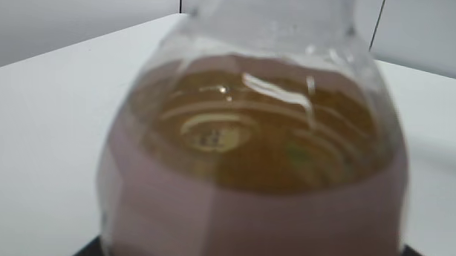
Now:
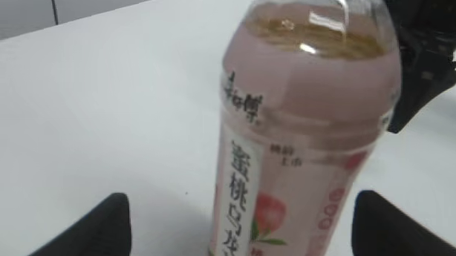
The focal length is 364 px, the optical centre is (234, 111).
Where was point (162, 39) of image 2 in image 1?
[96, 84]
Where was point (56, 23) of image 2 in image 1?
out of view
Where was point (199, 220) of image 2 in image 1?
out of view
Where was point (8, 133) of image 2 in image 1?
out of view
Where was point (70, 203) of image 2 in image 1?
out of view
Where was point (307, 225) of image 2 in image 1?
out of view
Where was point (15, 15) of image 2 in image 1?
out of view
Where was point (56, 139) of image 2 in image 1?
out of view
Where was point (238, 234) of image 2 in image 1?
out of view
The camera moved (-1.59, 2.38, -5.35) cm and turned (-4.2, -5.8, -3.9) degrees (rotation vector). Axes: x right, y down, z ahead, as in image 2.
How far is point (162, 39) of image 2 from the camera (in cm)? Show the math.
Match in image 1: (96, 84)
Lens distortion: small
Corrected for the turn = (96, 84) rotated by (4.2, 5.8, 3.9) degrees = (139, 50)
Shift in x = 139 - 162 = -23 px
Pixels from centre = 139 - 234 = -95 px
Depth = (focal length * move right - pixels from centre * move ahead) / shift = (364 * (-1.59) - (-95) * (-5.35)) / (-23) = (-578.76 - 508.25) / (-23) = -1087.01 / (-23) = 47.3 cm
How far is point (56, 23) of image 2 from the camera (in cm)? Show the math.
Match in image 1: out of view, so can't triangulate
Estimated depth: about 58.9 cm
